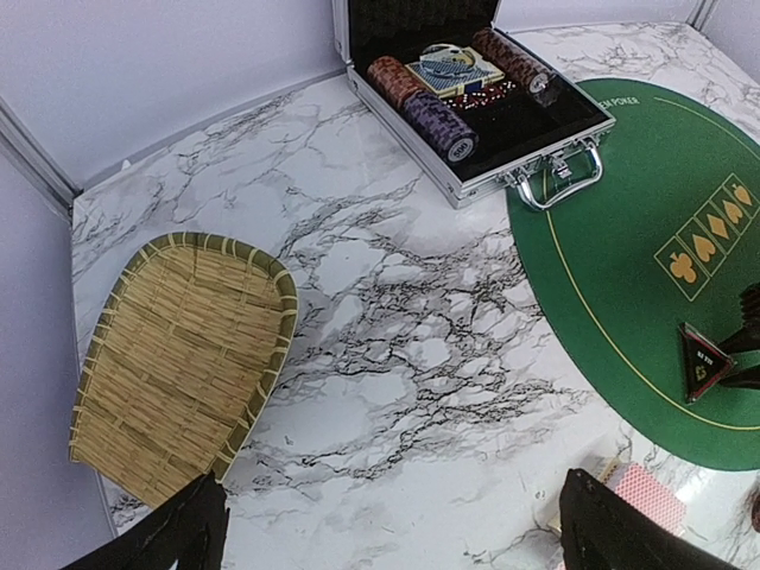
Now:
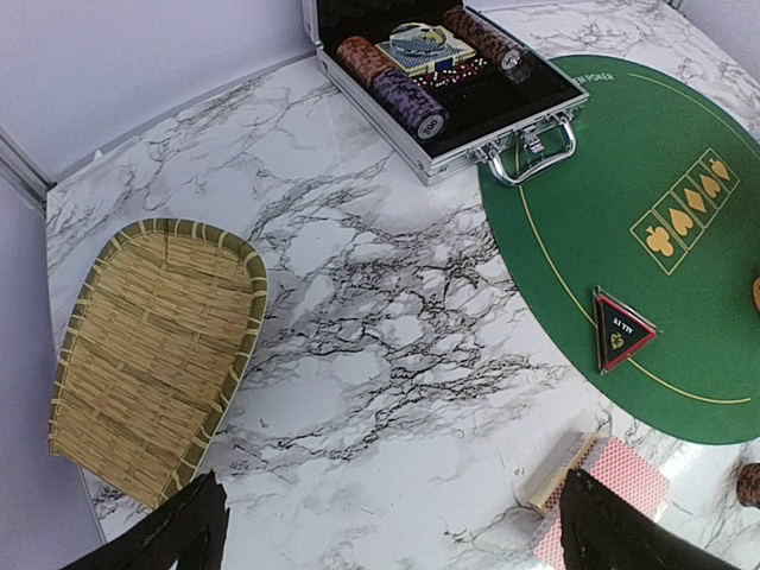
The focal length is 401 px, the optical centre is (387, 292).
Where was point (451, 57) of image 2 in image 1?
[480, 79]
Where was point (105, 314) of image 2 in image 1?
[131, 324]
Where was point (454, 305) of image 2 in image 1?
[481, 329]
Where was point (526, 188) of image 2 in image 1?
[553, 213]
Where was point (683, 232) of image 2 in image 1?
[706, 258]
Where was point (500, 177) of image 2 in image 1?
[528, 202]
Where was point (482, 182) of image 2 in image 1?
[510, 206]
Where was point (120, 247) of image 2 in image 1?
[148, 259]
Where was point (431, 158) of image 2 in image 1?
[461, 182]
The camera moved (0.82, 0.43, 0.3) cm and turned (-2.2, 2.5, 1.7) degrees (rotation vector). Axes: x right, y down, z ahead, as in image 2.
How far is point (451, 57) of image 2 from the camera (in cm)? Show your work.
Match in image 1: (480, 79)
Lens distortion: too large to triangulate
Depth by eye ≈ 37.0 cm
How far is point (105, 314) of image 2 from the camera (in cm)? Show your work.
Match in image 1: (131, 324)
Lens distortion: too large to triangulate
Depth by eye ≈ 27.0 cm
